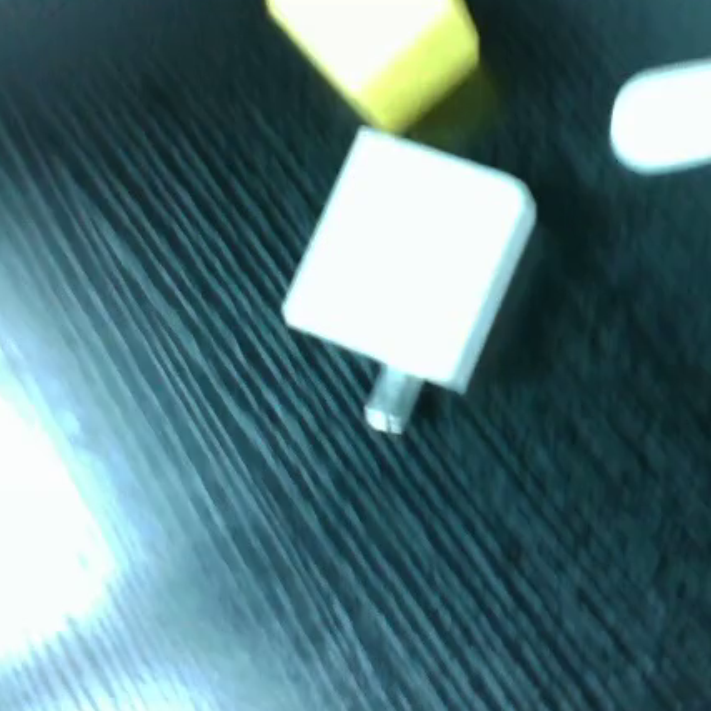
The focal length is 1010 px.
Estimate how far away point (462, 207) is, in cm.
24.3
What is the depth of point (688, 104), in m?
0.260
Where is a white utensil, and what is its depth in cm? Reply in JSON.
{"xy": [705, 112], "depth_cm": 25.9}
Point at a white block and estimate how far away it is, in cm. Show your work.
Position in the image: (405, 270)
Endpoints: (370, 357), (453, 157)
Size in the image = sqrt((453 - 370)^2 + (357 - 157)^2) = 217 px
Real size ≈ 5.3 cm
Distance = focal length * real size / size in the image = 1010 * 5.3 / 217 = 24.7 cm
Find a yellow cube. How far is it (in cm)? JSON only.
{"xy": [368, 5], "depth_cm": 24.9}
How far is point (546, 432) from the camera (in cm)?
24.9
